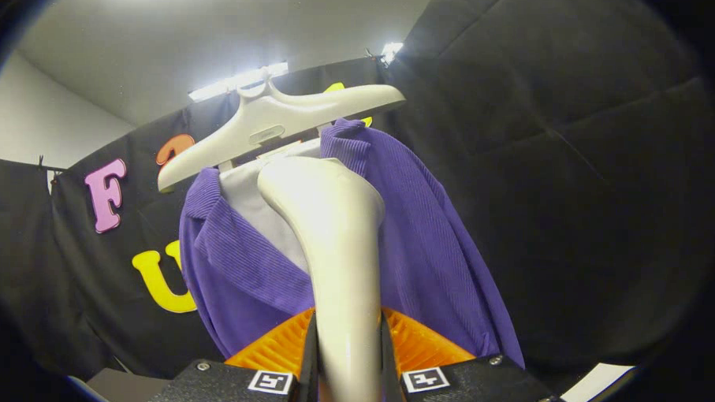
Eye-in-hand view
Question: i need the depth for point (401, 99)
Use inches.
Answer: 13.2 inches

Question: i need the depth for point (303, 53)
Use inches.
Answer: 89.6 inches

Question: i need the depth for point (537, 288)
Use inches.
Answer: 22.5 inches

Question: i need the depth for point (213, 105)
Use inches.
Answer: 34.8 inches

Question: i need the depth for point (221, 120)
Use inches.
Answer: 34.6 inches

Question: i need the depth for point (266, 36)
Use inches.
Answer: 69.1 inches

